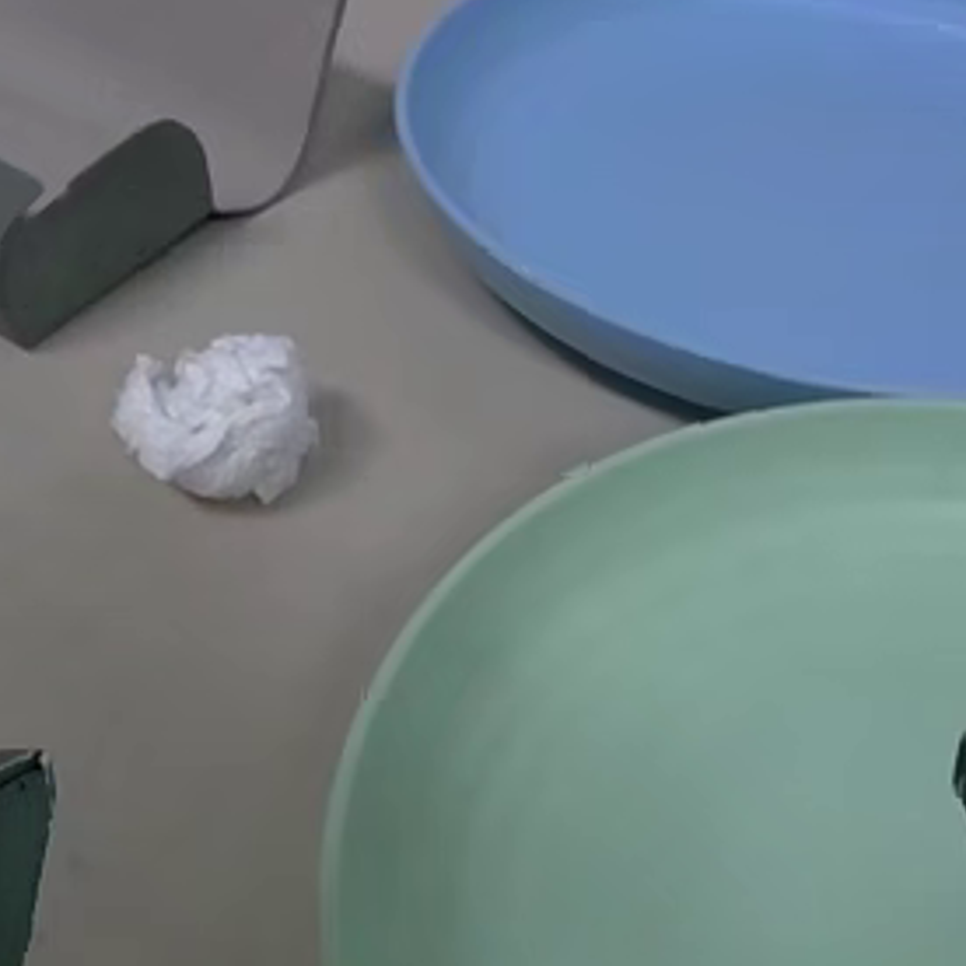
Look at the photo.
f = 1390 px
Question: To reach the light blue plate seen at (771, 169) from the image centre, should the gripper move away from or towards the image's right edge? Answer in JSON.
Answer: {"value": "towards"}

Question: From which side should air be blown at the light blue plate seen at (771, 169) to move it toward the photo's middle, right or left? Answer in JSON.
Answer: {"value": "right"}

